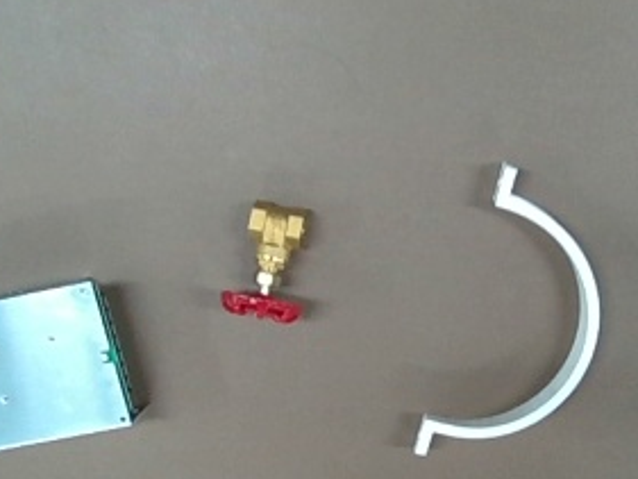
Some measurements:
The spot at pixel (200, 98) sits 57.9 centimetres from the camera.
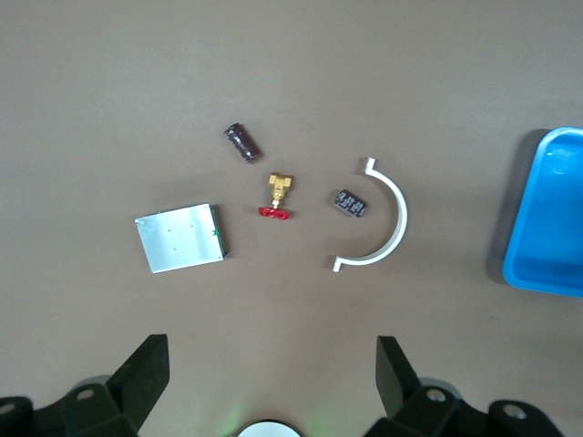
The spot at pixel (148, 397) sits 13.1 centimetres from the camera.
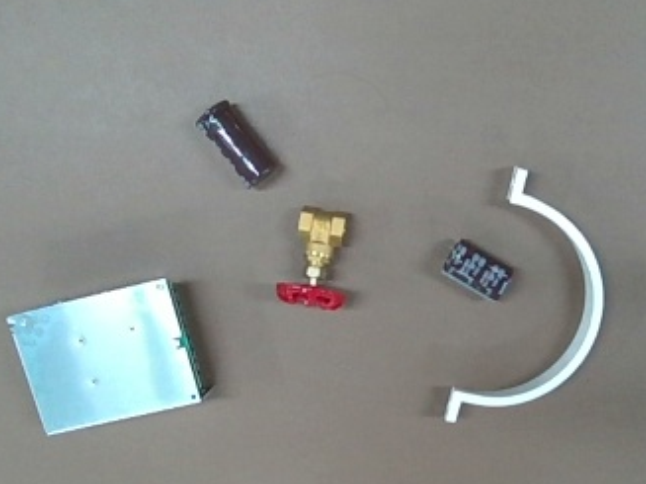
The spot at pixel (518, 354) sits 58.8 centimetres from the camera.
